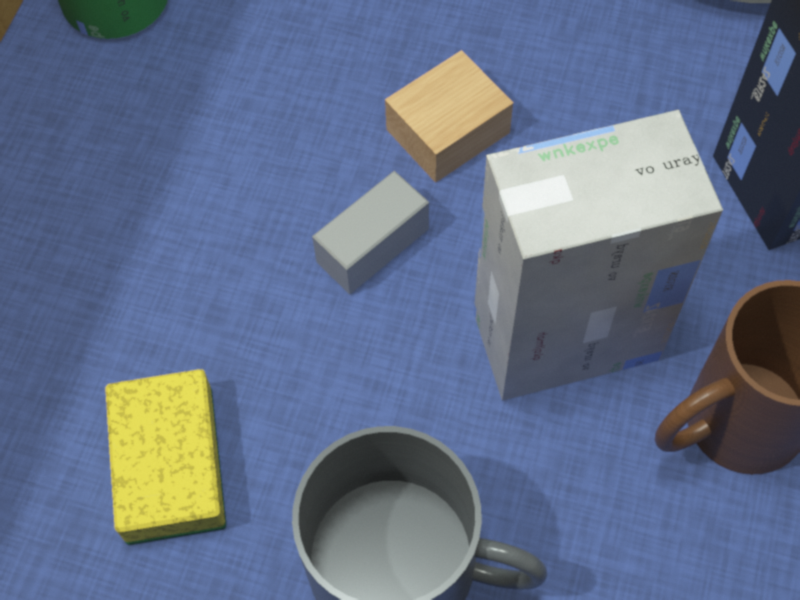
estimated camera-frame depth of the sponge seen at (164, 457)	26.7 in
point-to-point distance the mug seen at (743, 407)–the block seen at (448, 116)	10.2 in
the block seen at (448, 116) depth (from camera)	30.2 in
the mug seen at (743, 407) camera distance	24.8 in
